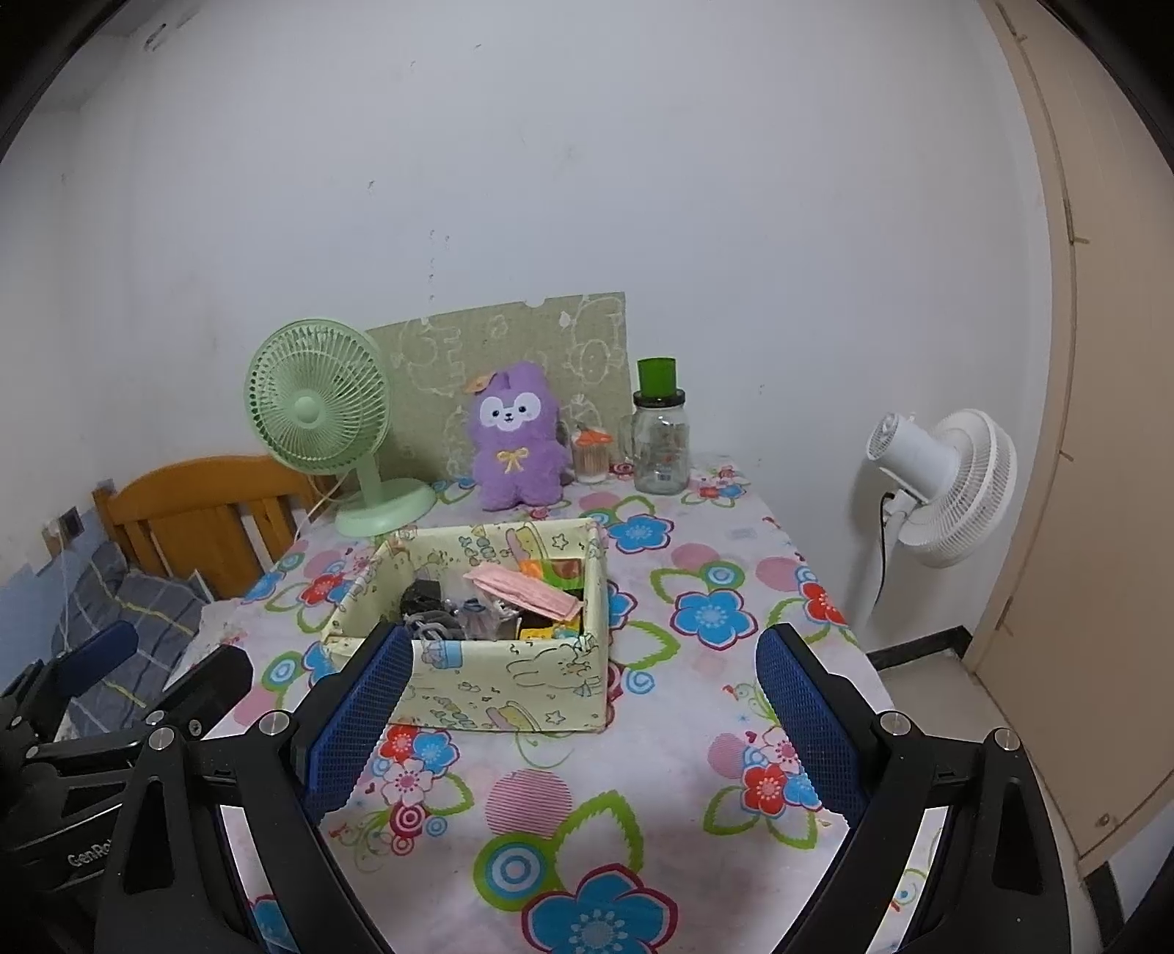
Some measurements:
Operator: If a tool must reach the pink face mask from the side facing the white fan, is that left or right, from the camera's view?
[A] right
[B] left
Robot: A
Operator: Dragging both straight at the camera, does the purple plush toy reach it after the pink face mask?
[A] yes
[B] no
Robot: A
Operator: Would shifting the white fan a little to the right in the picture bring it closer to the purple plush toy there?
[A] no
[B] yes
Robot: A
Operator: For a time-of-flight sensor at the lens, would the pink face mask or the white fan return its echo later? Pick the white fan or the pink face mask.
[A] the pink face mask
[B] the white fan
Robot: B
